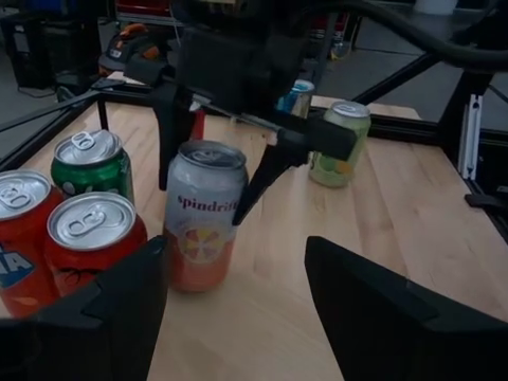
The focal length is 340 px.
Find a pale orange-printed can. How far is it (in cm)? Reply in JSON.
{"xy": [209, 174], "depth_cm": 25.7}
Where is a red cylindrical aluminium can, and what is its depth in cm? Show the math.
Pixel: (95, 223)
Endpoints: (47, 259), (133, 206)
Size in pixels = sqrt((133 - 47)**2 + (259 - 206)**2) = 101 px
Physical size ~ 6.2 cm
Depth = focal length * physical size / size in pixels = 340 * 6.2 / 101 = 20.9 cm
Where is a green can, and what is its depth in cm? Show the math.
Pixel: (91, 168)
Endpoints: (53, 160), (130, 167)
Size in pixels = sqrt((130 - 53)**2 + (167 - 160)**2) = 77 px
Physical size ~ 6.3 cm
Depth = focal length * physical size / size in pixels = 340 * 6.3 / 77 = 27.8 cm
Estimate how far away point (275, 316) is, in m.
0.318
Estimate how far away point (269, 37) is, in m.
0.204
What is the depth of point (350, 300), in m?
0.079
